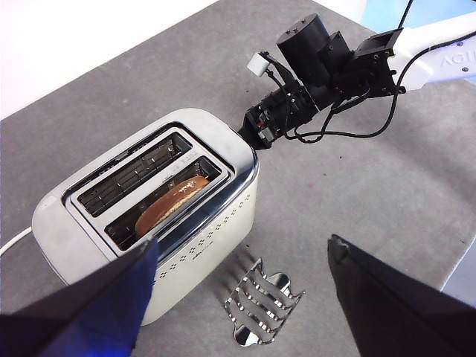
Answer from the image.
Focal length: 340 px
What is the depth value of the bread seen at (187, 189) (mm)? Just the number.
385

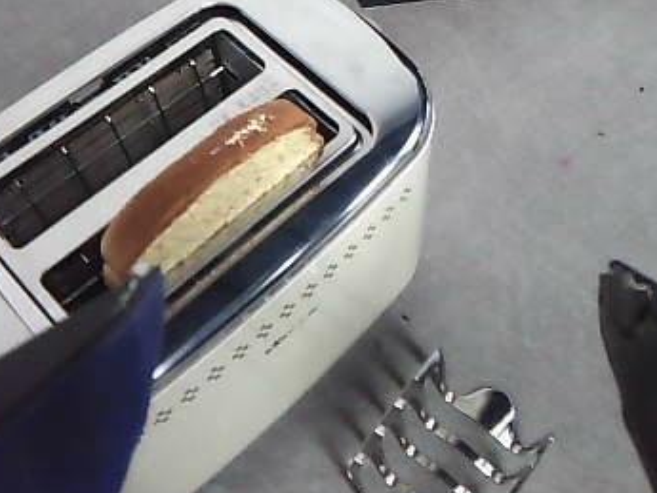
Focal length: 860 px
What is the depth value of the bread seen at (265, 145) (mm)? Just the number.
345

